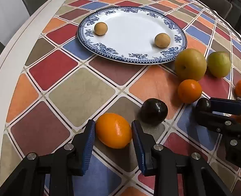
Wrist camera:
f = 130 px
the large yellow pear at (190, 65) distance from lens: 14.3 centimeters.
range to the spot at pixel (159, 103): 13.0 centimeters.
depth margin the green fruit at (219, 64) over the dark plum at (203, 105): 2.2 centimeters.
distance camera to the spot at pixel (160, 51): 19.4 centimeters.
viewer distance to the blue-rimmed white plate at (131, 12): 26.7 centimeters.
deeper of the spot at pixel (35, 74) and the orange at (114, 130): The spot at pixel (35, 74).
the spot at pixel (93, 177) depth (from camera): 11.1 centimeters.
